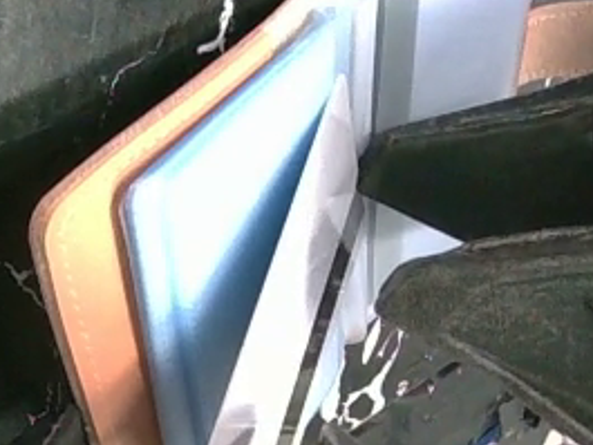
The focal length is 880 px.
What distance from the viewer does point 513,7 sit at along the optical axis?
0.726ft

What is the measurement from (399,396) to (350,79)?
0.147 m

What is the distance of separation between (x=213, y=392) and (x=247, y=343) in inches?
0.47

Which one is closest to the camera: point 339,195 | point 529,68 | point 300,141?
point 300,141

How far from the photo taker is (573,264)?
0.497ft

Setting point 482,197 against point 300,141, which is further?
point 482,197

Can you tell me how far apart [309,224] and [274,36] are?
3.8 centimetres

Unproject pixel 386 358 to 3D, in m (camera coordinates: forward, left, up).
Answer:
(0.271, -0.027, -0.042)

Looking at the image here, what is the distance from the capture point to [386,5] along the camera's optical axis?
0.181 metres

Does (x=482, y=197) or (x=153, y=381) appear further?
(x=482, y=197)

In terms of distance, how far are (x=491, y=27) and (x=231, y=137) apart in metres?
0.097

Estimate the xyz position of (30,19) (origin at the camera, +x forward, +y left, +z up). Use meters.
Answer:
(0.122, 0.037, 0.028)

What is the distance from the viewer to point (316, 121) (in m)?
0.170

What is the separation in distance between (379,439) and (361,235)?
11.7 cm

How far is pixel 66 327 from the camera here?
4.92 inches

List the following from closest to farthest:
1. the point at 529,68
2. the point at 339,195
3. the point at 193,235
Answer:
the point at 193,235 < the point at 339,195 < the point at 529,68

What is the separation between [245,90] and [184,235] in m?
0.026

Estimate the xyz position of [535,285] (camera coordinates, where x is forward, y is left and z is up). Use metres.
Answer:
(0.154, -0.041, -0.011)

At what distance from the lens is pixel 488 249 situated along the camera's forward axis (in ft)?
0.513

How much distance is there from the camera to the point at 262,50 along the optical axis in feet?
0.501

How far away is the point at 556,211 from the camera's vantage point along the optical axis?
207 mm

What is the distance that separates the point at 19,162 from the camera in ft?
0.426

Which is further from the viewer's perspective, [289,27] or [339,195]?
[339,195]
